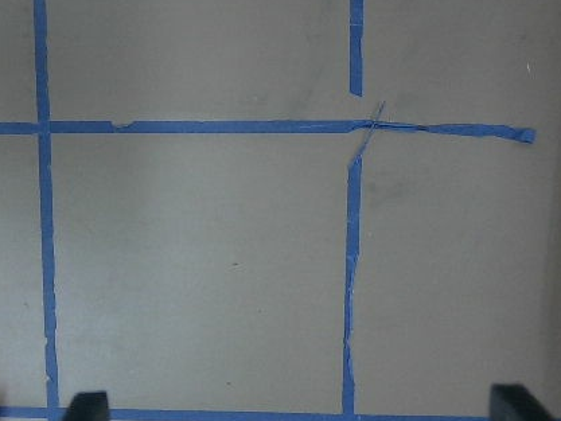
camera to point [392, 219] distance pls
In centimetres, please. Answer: 49.0 centimetres
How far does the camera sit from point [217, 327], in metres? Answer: 0.503 metres
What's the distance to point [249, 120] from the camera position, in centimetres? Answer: 47.7 centimetres
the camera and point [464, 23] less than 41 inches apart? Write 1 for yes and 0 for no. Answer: 1
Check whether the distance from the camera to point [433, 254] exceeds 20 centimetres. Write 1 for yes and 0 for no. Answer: 1
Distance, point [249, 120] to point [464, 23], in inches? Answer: 6.9 inches
